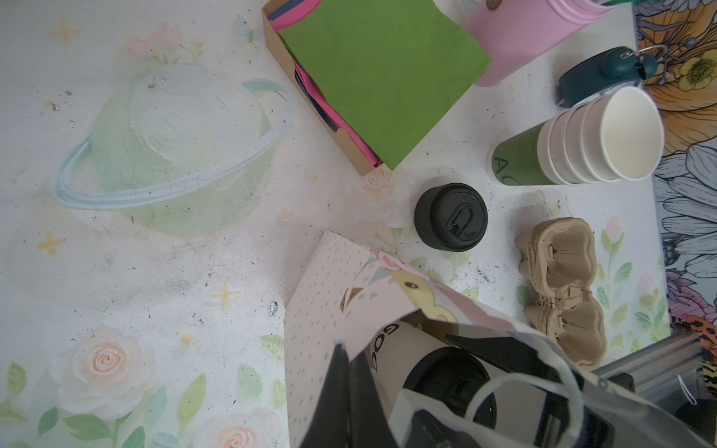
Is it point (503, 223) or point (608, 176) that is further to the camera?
point (503, 223)

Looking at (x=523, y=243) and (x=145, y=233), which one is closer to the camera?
(x=145, y=233)

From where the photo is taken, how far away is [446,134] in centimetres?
38.7

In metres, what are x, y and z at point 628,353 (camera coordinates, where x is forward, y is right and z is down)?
(0.473, 0.524, 0.243)

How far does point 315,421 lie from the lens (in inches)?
2.44

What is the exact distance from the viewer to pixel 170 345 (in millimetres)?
299

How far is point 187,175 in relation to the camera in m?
0.304

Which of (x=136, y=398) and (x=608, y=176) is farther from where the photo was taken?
(x=136, y=398)

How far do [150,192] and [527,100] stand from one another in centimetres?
56.9

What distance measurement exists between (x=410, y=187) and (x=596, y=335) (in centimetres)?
34.8

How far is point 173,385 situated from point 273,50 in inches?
15.70

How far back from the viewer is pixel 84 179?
28.0 cm

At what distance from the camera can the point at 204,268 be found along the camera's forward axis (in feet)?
1.010

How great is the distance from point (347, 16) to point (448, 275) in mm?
357

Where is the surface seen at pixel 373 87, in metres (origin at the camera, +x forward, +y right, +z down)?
(0.310, 0.030, -0.147)

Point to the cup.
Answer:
(411,348)

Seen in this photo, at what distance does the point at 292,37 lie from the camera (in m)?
0.288

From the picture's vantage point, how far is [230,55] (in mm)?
317
